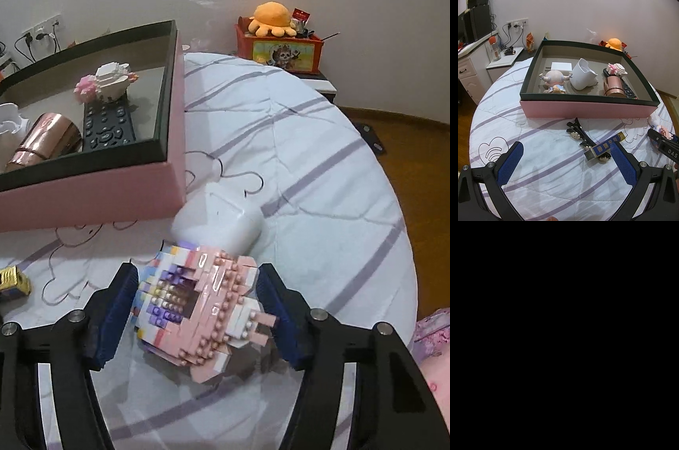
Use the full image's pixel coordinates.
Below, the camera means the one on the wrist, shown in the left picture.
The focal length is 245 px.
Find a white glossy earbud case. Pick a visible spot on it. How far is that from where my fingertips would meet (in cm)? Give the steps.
Where the fingertips would meet: at (197, 275), depth ≈ 12.9 cm
White glossy earbud case: at (219, 220), depth ≈ 12.2 cm
Forward = object depth - fingertip depth = 12.2 - 12.9 = -0.7 cm
Right of the fingertips ≈ 1.1 cm
Down from the fingertips ≈ -3.0 cm
Straight-line distance = sqrt(forward^2 + right^2 + down^2) = sqrt((-0.7)^2 + 1.1^2 + (-3.0)^2) = 3.3 cm
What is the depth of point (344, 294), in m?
0.106
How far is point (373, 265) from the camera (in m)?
0.111
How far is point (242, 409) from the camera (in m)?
0.083
